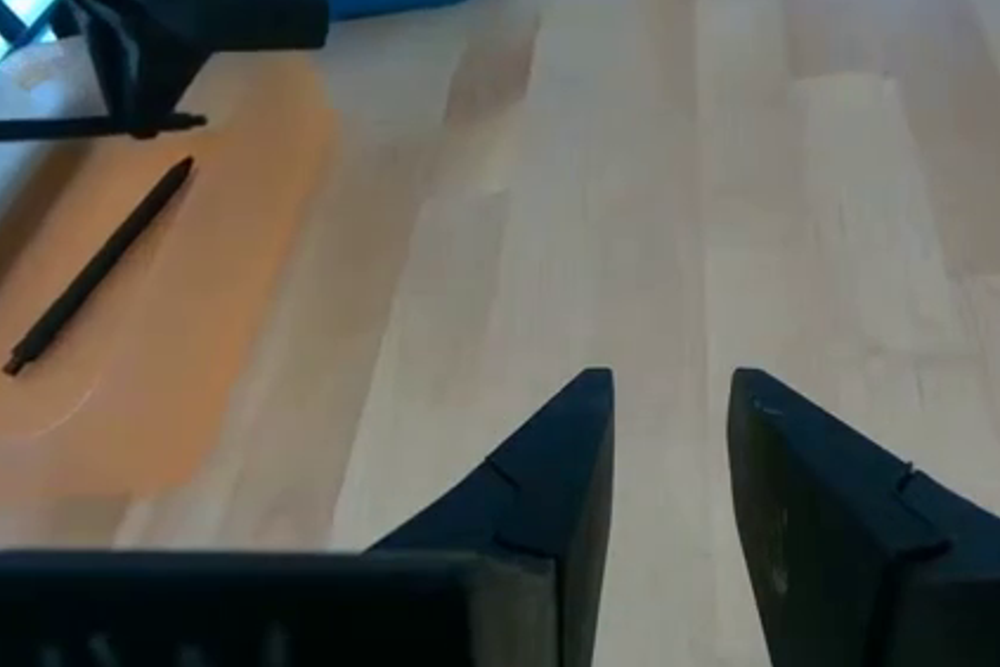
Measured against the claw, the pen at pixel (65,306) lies left.
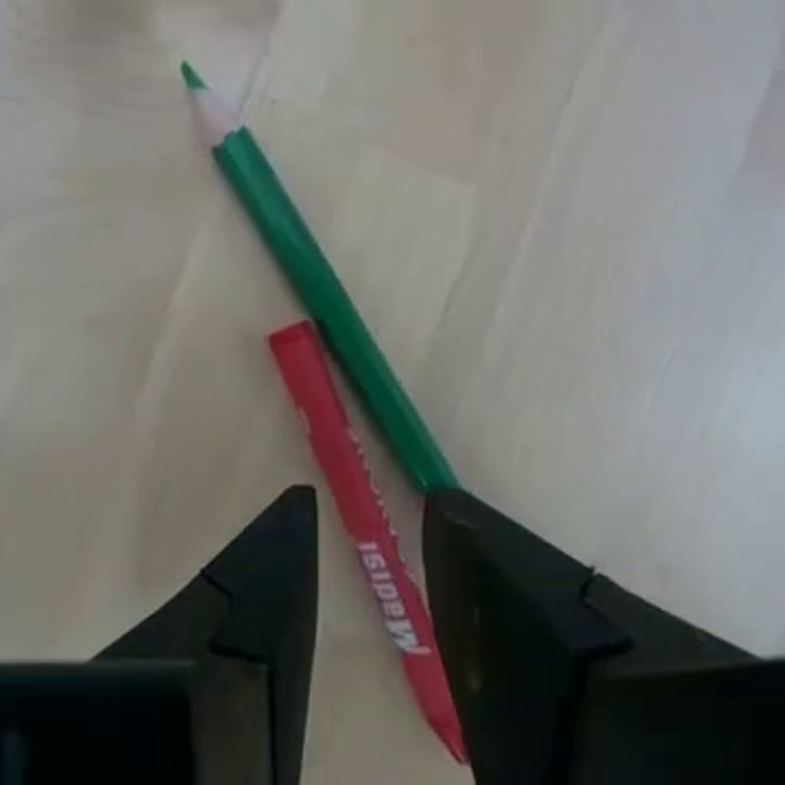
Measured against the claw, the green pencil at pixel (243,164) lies left.
